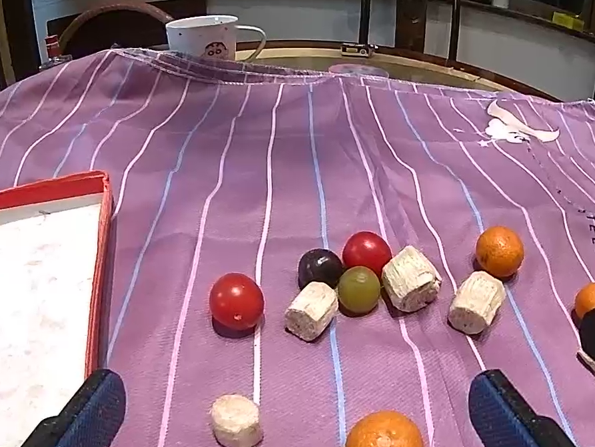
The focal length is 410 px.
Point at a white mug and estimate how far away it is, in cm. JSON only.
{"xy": [210, 35], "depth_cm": 47.8}
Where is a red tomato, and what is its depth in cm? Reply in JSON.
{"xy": [237, 302], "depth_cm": 21.6}
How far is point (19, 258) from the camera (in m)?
0.27
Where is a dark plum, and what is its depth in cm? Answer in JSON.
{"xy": [318, 267], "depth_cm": 24.6}
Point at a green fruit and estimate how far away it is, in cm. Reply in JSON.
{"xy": [358, 290], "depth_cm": 23.3}
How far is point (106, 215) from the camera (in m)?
0.27
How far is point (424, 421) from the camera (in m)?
0.18
